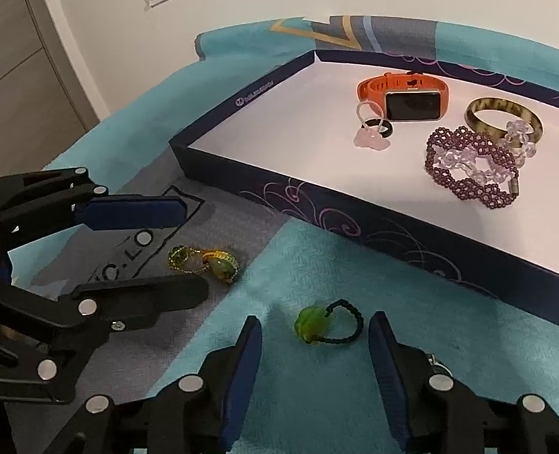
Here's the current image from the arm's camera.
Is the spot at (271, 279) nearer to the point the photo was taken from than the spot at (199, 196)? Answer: Yes
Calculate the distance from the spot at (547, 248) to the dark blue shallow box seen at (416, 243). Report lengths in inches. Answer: 3.0 inches
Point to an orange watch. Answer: (403, 94)
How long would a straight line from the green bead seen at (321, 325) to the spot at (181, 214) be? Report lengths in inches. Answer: 3.7 inches
